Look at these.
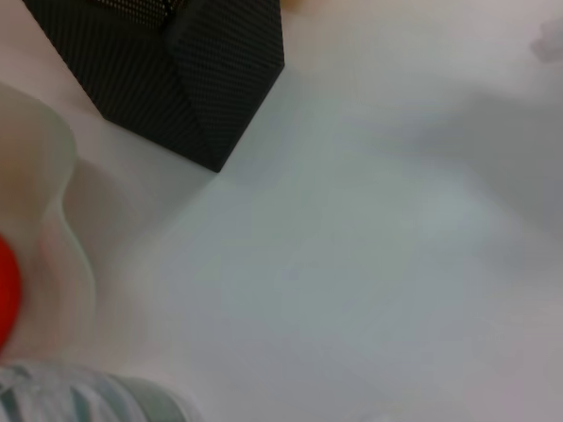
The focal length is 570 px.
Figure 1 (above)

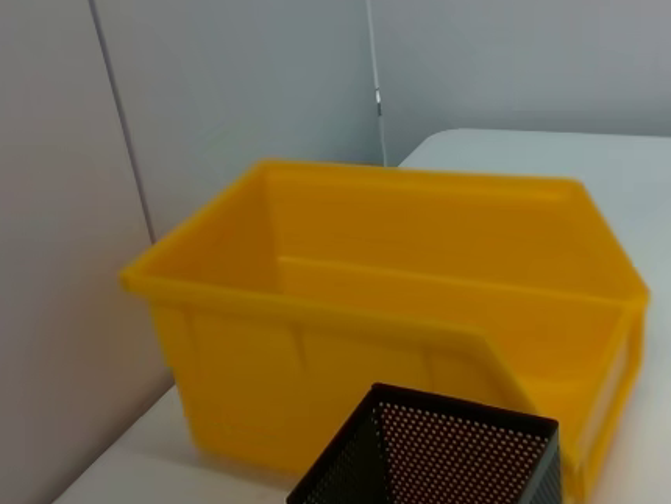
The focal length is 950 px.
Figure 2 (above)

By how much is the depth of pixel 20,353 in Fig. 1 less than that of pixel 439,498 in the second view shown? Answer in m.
0.123 meters.
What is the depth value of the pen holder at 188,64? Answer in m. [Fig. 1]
0.206 meters.
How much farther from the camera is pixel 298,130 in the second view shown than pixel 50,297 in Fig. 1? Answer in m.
0.499 meters.
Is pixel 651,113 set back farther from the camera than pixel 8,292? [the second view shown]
Yes.
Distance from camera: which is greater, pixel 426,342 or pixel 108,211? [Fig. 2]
Pixel 108,211.
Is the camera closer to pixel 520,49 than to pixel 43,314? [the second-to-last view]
No.
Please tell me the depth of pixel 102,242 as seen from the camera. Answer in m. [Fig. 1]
0.275 meters.
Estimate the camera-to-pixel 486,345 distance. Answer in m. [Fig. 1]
0.249 meters.
